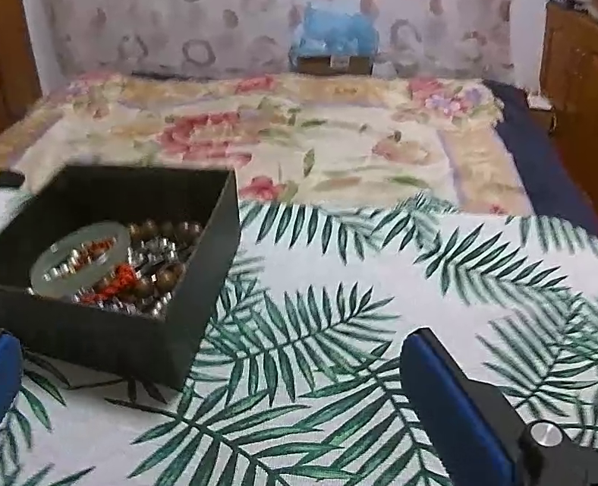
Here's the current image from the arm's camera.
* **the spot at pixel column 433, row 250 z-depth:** 31.2 centimeters
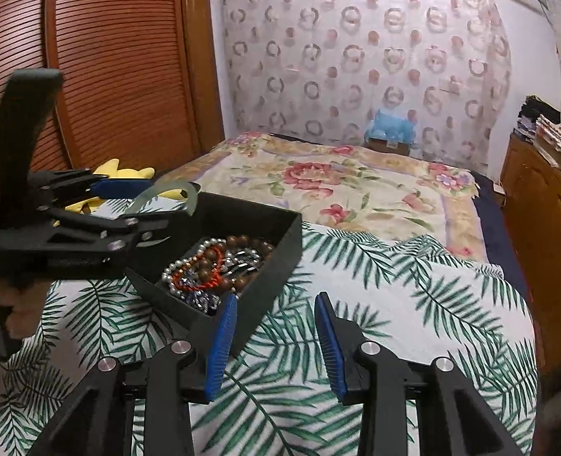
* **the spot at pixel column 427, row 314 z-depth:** 19.3 centimeters
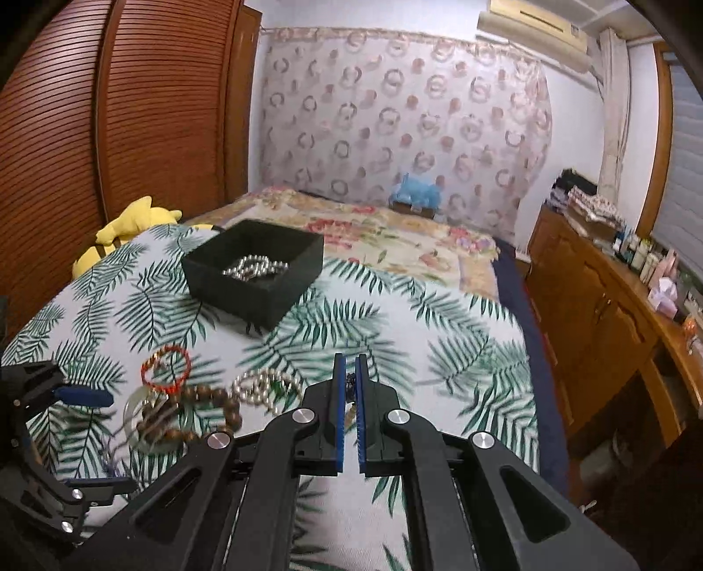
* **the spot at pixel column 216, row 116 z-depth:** 102.0 centimeters
